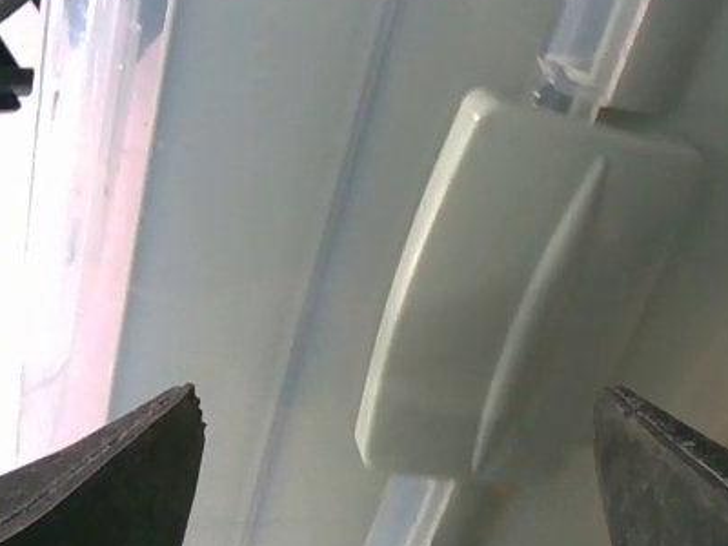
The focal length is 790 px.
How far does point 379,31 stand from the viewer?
18.2 centimetres

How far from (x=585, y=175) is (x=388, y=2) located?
5.9 centimetres

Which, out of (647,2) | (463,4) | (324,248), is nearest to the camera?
(647,2)

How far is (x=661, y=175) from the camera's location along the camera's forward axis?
0.17m

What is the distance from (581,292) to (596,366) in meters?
0.02

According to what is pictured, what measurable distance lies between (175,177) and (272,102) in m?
0.03

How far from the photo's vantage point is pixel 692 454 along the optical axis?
0.10m

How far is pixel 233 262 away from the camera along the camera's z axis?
0.662ft

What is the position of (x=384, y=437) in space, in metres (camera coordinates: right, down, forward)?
(0.005, 0.039, 0.185)

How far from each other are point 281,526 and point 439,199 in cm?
12.5

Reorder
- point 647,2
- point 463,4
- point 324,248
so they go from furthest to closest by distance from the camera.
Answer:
point 324,248 → point 463,4 → point 647,2

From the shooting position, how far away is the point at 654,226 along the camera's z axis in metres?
0.17

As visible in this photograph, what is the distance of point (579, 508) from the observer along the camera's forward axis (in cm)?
21.5

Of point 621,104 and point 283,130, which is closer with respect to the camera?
point 621,104

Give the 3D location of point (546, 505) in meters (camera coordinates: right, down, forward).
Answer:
(0.050, 0.064, 0.212)

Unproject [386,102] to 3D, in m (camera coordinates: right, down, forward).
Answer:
(0.006, -0.040, 0.188)

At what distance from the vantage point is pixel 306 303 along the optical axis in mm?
207

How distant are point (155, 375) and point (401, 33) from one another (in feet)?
0.36

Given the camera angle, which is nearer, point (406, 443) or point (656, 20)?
point (656, 20)

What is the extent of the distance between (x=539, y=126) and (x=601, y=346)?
57 millimetres

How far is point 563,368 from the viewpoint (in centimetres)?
18.4

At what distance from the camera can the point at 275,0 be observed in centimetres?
17.7

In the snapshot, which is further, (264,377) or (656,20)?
(264,377)
